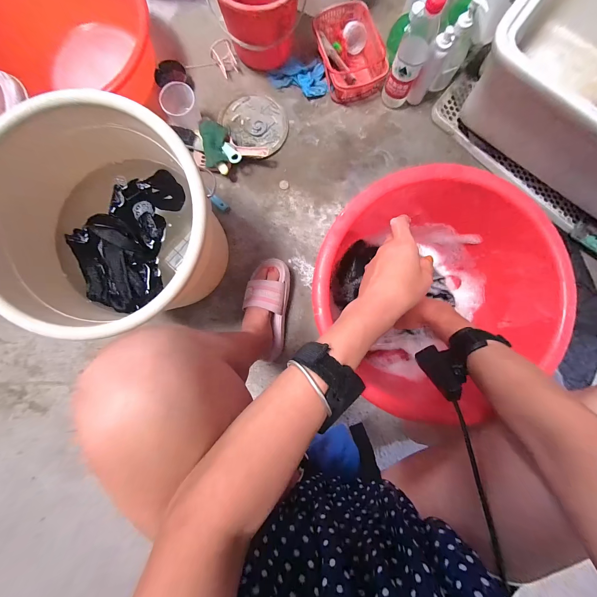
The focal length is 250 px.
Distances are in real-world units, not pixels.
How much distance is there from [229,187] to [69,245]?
34.6cm

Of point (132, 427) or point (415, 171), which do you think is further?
point (415, 171)

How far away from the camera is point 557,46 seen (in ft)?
1.953

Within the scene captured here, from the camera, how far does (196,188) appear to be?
341mm

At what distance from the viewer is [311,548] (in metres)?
0.218

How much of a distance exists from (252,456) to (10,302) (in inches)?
15.67

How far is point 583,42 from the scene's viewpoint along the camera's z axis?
1.871 feet

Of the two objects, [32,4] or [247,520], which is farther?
[32,4]

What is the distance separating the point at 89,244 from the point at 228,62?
56.1 cm

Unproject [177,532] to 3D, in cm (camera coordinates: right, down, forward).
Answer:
(-7.2, 14.0, 15.0)

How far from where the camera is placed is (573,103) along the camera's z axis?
0.443 metres

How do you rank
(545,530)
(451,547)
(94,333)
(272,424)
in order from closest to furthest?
(272,424), (451,547), (545,530), (94,333)

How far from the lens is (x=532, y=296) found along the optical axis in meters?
0.374

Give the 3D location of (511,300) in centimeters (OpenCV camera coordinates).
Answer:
(34.4, 0.4, 40.6)

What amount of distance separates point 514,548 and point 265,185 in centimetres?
73.1

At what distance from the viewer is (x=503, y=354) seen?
28.5 centimetres

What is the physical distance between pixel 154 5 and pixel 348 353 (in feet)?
3.172

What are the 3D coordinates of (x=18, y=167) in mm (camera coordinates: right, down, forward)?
(-420, -196, 377)

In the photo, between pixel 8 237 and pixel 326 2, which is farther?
pixel 326 2

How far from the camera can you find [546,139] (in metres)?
0.512

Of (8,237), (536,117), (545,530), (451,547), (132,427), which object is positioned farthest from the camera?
(536,117)

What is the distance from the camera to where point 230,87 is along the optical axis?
2.089 feet

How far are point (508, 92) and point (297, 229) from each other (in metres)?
0.490
